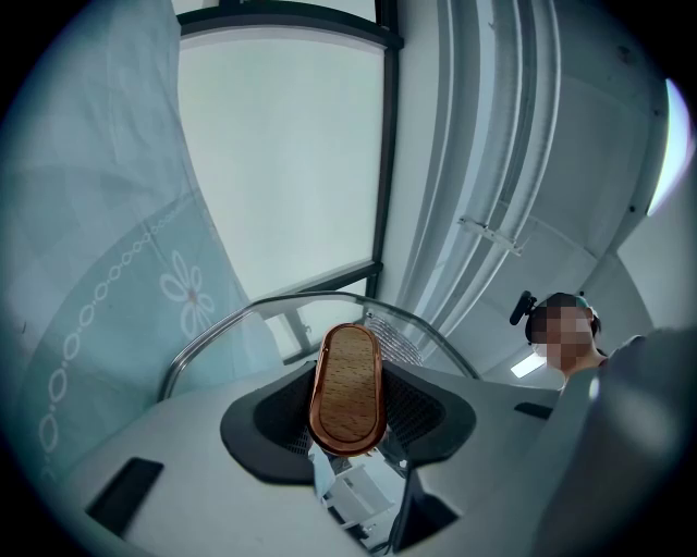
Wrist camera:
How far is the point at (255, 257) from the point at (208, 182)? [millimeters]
Roughly 501 mm.
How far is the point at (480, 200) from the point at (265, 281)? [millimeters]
Roughly 1498 mm.
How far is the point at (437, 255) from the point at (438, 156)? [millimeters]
Roughly 737 mm.
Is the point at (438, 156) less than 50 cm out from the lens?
No.
